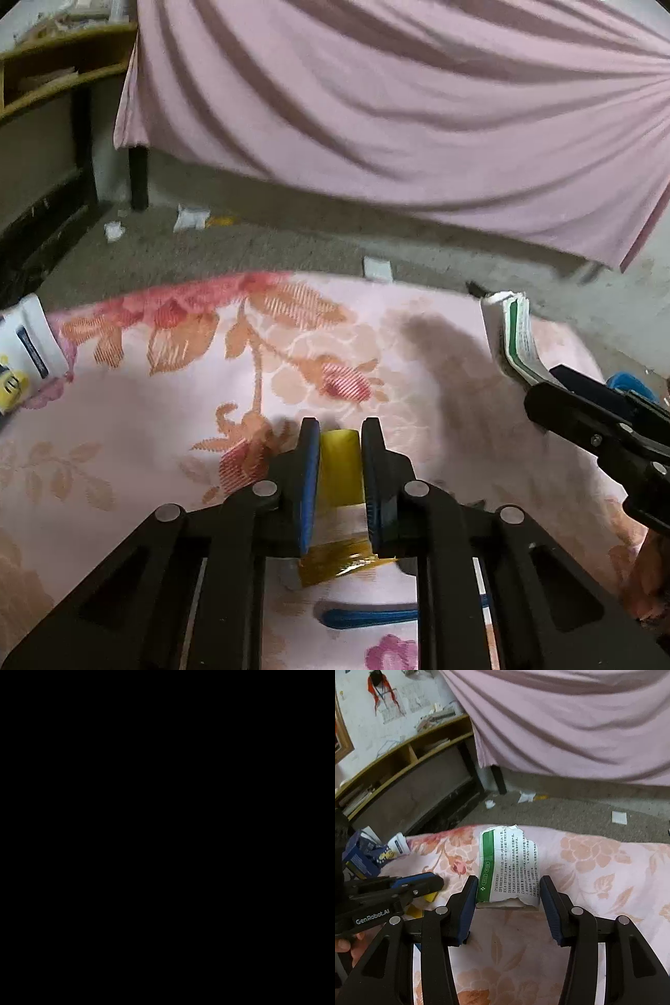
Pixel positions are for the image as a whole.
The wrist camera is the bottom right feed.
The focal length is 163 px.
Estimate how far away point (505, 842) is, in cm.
13.3
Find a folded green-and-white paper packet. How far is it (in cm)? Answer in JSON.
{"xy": [508, 862], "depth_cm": 12.8}
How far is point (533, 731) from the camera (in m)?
0.71
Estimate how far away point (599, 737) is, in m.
0.56
